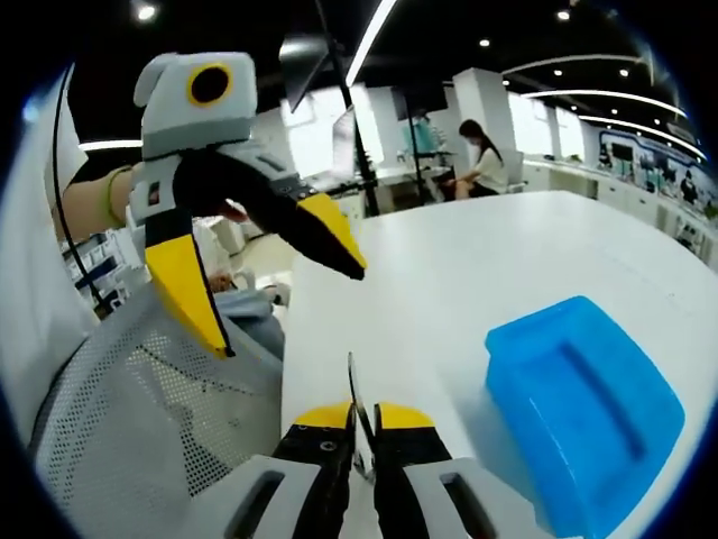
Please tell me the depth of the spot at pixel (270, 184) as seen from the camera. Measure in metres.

0.11

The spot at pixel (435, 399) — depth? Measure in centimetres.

17

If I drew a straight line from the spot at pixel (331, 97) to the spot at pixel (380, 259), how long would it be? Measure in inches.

169

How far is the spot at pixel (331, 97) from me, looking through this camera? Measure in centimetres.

312

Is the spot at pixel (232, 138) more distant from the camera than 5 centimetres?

Yes

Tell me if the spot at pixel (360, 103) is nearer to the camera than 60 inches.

No

